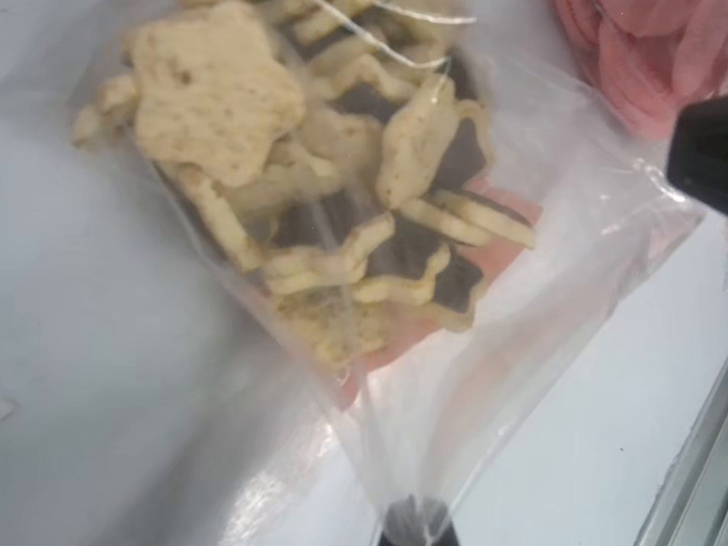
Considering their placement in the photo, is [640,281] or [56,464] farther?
[640,281]

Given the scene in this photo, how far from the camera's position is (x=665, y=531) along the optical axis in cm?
20.9

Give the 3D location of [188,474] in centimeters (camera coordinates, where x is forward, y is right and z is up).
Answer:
(12.5, -3.9, -4.2)

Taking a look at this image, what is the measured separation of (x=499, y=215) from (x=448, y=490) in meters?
0.084

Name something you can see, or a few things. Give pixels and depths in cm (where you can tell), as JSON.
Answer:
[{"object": "star cookies", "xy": [220, 100], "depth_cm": 9.5}, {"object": "ziploc bag", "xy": [528, 305]}]

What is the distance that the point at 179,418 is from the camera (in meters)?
0.124

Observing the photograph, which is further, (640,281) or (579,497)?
(640,281)

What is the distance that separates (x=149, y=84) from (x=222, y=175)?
0.019 metres

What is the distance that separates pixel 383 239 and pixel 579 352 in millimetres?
115

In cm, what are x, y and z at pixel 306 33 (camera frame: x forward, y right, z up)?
(11.1, -1.2, 4.9)

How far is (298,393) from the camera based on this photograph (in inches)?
5.41

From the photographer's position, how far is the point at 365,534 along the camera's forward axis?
0.475 ft

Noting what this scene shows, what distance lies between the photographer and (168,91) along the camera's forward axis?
95 millimetres

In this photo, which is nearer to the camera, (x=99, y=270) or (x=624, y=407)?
(x=99, y=270)

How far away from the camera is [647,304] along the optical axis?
0.211 metres

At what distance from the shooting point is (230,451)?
12.9cm

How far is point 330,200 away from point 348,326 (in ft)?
0.085

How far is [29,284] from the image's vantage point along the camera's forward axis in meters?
0.112
